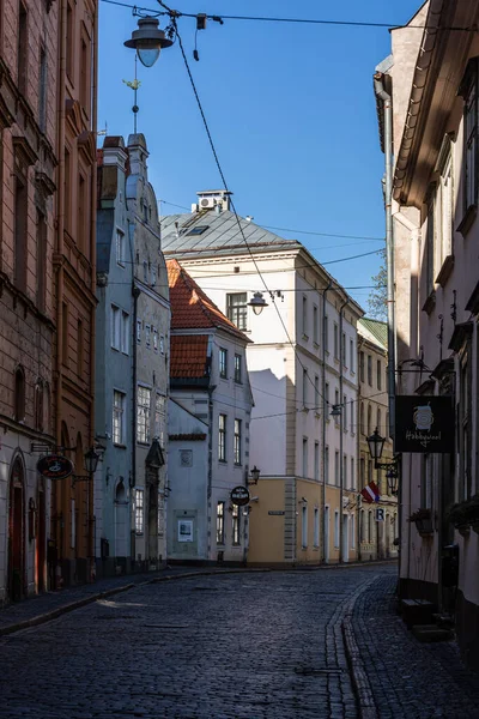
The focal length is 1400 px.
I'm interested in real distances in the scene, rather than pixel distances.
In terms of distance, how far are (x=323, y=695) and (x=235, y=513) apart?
4366 centimetres

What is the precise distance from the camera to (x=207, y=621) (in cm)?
2052

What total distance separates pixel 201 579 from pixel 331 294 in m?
32.4

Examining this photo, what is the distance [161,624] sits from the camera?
19.6 meters

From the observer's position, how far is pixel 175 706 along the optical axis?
10.6 m

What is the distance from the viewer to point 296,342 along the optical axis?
60.9 m

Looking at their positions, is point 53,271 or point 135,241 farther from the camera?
point 135,241

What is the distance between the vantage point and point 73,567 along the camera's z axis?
32.4 metres

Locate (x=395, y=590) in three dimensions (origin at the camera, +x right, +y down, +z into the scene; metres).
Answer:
(3.25, 4.80, 29.11)

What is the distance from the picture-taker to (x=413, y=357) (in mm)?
24562

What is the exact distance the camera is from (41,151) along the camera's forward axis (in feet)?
91.0

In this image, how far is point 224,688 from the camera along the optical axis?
11977 mm

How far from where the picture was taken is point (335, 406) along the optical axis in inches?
2486

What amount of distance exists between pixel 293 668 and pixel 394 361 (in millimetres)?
13266

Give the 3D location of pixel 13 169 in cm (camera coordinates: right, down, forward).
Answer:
(-399, -335, 2470)

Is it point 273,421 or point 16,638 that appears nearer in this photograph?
point 16,638

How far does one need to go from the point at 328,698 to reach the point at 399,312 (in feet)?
53.4

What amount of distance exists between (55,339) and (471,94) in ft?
55.6

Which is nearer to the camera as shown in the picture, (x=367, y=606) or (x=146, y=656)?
(x=146, y=656)

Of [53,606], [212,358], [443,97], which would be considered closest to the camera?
[443,97]

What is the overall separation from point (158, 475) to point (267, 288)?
16214 millimetres

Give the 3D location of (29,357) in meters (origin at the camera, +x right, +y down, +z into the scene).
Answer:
(-3.93, -0.03, 26.17)

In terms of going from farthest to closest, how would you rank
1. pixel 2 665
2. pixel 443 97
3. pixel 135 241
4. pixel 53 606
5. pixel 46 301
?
pixel 135 241 → pixel 46 301 → pixel 53 606 → pixel 443 97 → pixel 2 665
